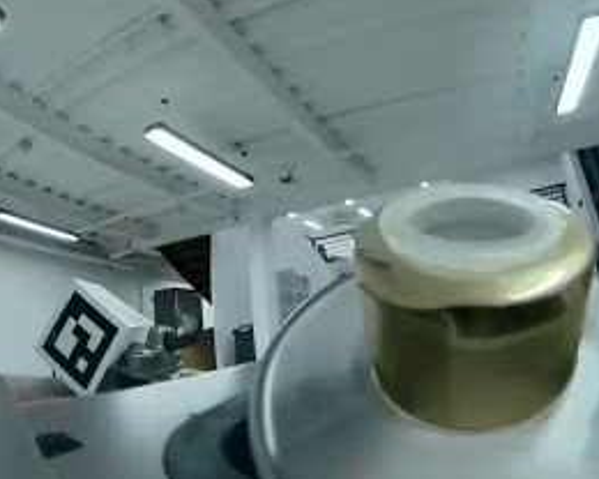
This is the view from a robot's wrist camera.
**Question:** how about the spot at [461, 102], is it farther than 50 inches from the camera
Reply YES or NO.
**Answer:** YES

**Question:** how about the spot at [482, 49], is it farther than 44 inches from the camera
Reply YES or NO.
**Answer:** YES

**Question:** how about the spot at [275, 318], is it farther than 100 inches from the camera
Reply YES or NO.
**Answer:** YES

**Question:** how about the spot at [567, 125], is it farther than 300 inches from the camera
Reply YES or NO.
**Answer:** NO

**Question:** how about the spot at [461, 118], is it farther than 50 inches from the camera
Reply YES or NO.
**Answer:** YES

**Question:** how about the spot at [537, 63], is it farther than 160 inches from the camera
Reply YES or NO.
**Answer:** NO

